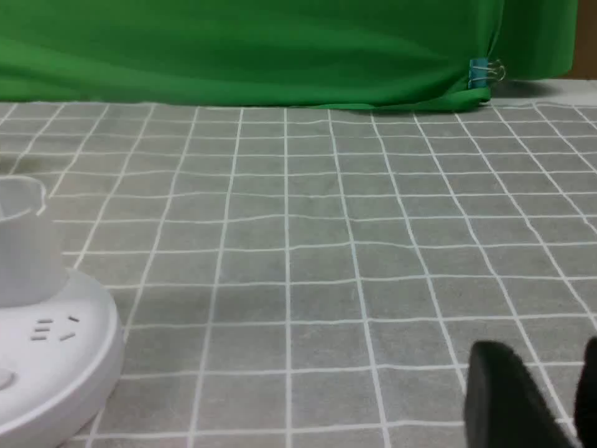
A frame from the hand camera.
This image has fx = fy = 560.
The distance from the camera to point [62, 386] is 27.5 cm.
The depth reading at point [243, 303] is 36.0 cm.
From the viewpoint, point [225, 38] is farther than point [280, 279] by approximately 21.6 cm.
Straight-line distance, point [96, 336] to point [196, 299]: 7.5 cm.
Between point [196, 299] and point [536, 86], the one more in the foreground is point [196, 299].
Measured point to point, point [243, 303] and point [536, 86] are 51.3 cm apart.
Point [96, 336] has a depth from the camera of 30.1 cm.
